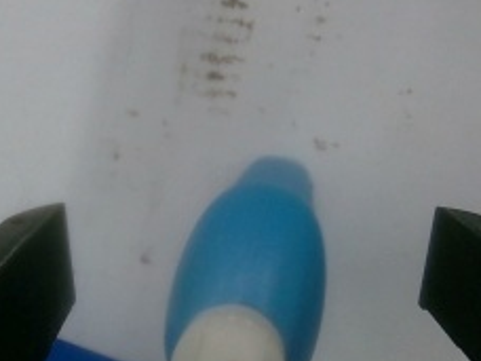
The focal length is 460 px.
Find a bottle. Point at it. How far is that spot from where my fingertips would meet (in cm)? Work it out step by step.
Where the fingertips would meet: pixel (241, 246), depth ~ 11.4 cm
Bottle: pixel (247, 290), depth ~ 14.0 cm
Forward = object depth - fingertip depth = 14.0 - 11.4 = 2.6 cm
Right of the fingertips ~ 0.4 cm
Down from the fingertips ~ 1.5 cm
Distance = sqrt(forward**2 + right**2 + down**2) = sqrt(2.6**2 + 0.4**2 + 1.5**2) = 3.0 cm
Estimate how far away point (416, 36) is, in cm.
26.9
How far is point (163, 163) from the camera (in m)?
0.31
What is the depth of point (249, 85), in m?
0.29
